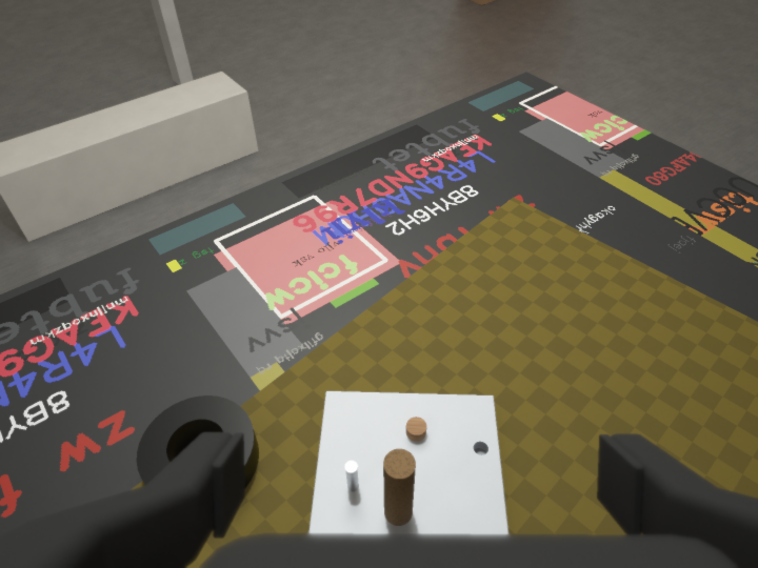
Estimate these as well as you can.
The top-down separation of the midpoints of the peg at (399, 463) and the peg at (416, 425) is 0.05 meters.
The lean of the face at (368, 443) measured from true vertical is 90 deg.
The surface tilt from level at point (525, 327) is 0 deg.
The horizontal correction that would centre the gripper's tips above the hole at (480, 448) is 0.11 meters.
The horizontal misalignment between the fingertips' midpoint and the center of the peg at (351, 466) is 0.08 meters.
